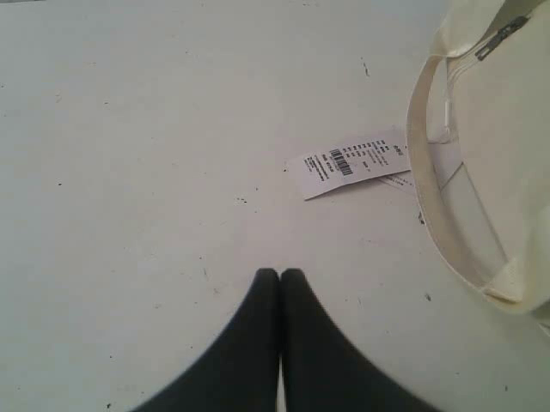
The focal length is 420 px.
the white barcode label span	10.1cm
